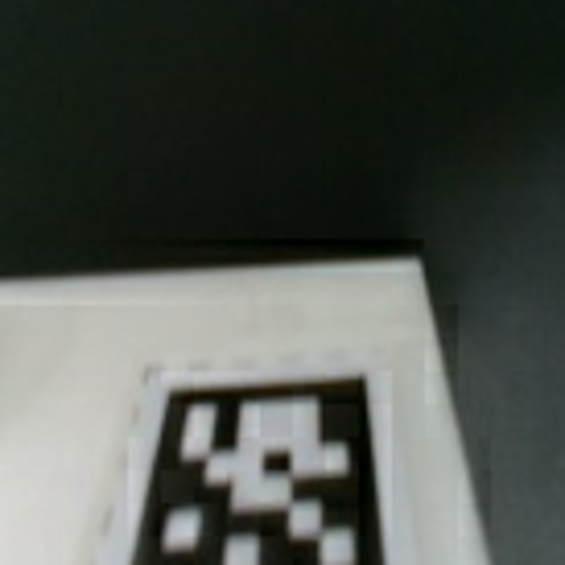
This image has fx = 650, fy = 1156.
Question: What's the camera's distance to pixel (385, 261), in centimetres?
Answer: 9.0 cm

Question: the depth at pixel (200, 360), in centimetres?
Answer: 7.7 cm

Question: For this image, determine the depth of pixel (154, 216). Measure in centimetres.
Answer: 9.0 cm

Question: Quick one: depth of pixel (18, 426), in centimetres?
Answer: 7.2 cm

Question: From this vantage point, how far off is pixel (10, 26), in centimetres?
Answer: 8.5 cm

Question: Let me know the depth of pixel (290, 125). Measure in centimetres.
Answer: 8.7 cm

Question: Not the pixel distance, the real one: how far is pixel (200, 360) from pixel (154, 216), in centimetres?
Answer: 1.8 cm

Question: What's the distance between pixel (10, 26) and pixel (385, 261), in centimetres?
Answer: 5.1 cm

